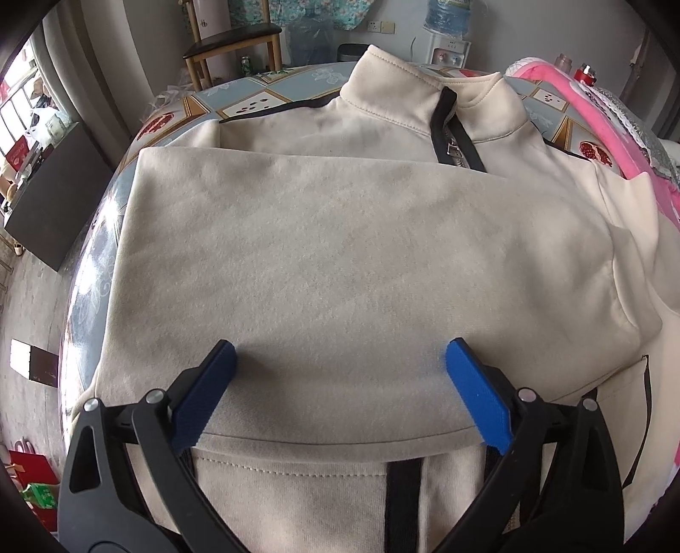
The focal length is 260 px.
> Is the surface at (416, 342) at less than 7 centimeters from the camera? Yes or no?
No
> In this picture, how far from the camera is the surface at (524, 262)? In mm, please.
Close to 126 millimeters.
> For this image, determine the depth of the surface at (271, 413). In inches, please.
Depth: 3.7 inches.
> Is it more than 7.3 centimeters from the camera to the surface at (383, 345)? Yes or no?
Yes
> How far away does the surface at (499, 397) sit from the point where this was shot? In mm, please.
Looks like 65 millimeters.
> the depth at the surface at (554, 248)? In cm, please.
The depth is 12.9 centimeters.
